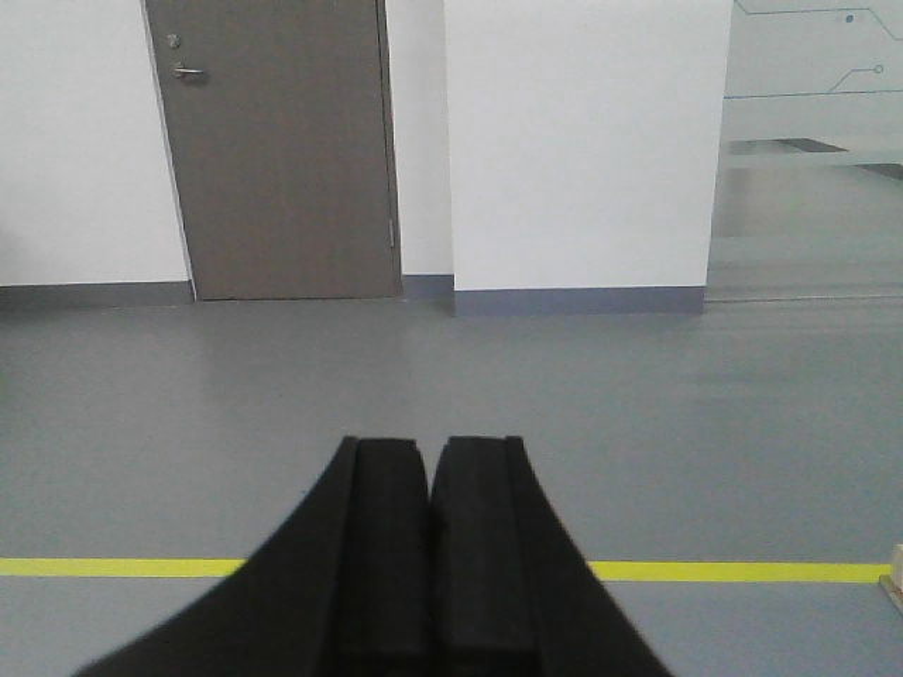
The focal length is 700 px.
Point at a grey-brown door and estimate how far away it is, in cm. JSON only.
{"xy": [275, 148], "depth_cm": 282.1}
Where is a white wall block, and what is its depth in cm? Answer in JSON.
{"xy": [586, 141], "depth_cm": 250.5}
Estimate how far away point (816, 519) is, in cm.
149.6
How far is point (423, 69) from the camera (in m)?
2.69
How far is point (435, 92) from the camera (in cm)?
271.6
